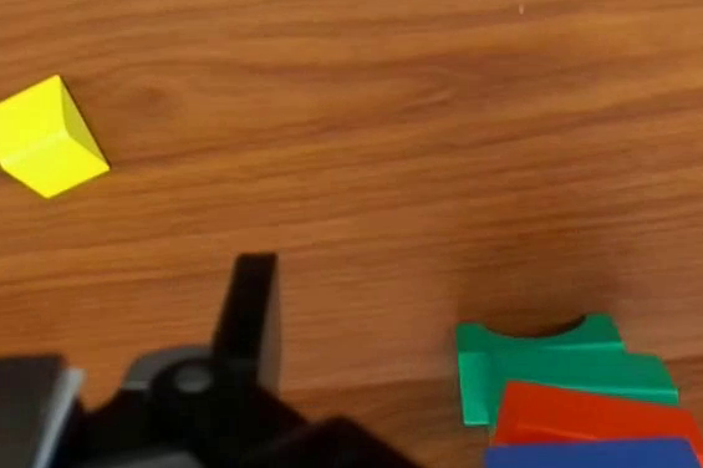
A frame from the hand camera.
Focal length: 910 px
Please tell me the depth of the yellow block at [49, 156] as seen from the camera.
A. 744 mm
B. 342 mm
B
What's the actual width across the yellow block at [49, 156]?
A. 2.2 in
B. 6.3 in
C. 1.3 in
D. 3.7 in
C
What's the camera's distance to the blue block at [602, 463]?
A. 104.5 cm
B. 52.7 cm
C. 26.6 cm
C
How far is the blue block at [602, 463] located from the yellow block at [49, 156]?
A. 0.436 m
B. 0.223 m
B
